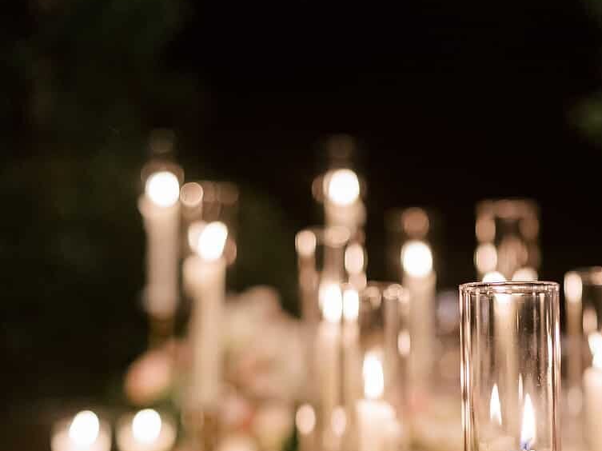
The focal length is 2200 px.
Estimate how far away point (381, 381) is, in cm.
171.7
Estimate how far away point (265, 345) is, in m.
2.466
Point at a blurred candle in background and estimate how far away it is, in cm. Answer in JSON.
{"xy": [208, 313], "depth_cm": 236.2}
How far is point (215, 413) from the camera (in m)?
2.298
